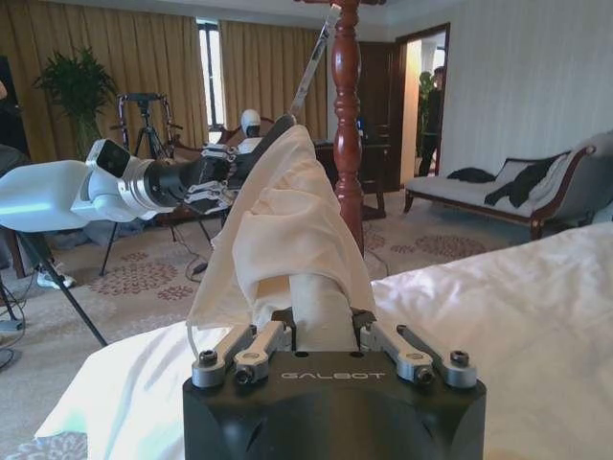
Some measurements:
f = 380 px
Looking through the camera, the point at [44, 136] is about 4.14 m away.
distance from the point at [568, 271] to the point at [166, 34] is roughly 4.97 m
Seen from the camera, of the point at [31, 430] and the point at [452, 342] the further one is the point at [31, 430].
